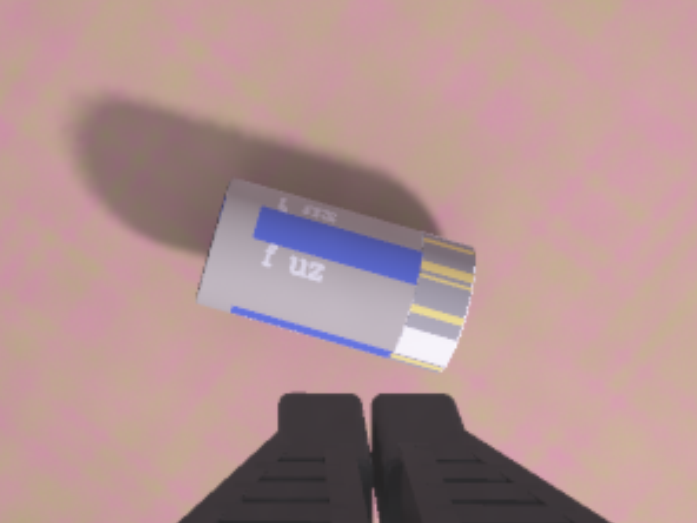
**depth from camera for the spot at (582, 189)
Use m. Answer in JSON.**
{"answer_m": 0.247}

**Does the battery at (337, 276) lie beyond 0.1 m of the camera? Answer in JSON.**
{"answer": true}

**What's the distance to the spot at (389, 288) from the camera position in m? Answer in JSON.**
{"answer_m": 0.226}

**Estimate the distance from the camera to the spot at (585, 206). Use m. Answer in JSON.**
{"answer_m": 0.248}

